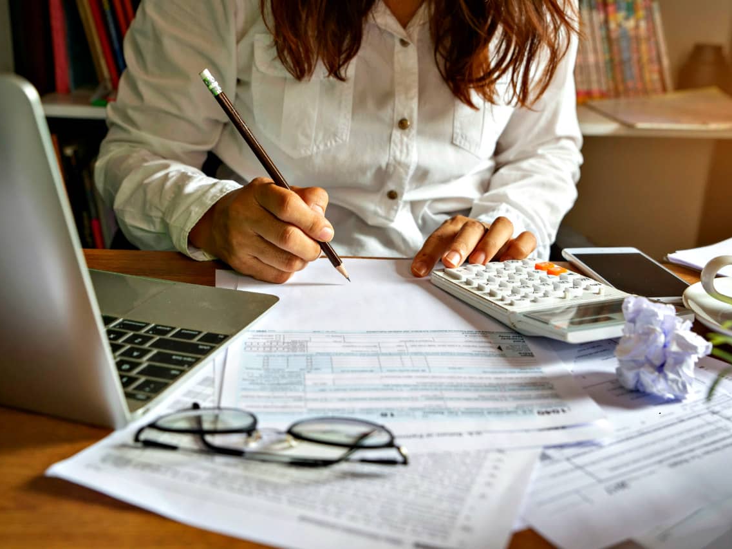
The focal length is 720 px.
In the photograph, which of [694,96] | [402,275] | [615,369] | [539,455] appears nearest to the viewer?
[539,455]

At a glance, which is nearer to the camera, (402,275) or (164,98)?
(402,275)

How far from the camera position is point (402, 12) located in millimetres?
1059

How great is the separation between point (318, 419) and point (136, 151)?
0.66 meters

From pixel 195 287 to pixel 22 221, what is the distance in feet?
1.03

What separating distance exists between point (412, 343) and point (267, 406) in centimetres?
16

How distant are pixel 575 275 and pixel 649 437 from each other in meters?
0.29

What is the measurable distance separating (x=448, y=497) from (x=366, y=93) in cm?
74

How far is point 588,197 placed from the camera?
189 centimetres

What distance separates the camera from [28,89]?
0.37m

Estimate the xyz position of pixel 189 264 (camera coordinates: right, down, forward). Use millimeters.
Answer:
(-202, -11, 819)

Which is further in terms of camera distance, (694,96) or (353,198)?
(694,96)

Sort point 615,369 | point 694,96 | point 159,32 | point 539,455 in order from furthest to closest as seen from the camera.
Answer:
1. point 694,96
2. point 159,32
3. point 615,369
4. point 539,455

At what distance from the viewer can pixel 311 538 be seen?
39cm

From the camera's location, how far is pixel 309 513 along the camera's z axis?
407 millimetres

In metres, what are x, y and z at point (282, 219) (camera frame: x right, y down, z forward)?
(-0.09, -0.06, 0.76)

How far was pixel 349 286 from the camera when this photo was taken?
77 centimetres

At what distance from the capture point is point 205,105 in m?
1.02

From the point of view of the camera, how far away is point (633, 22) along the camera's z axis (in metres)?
1.66

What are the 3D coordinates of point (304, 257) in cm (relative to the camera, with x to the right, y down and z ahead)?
(-7, -2, 77)

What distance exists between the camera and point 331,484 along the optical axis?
0.43 meters

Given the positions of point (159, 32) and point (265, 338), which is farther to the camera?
point (159, 32)

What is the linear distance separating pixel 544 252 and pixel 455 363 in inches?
20.7
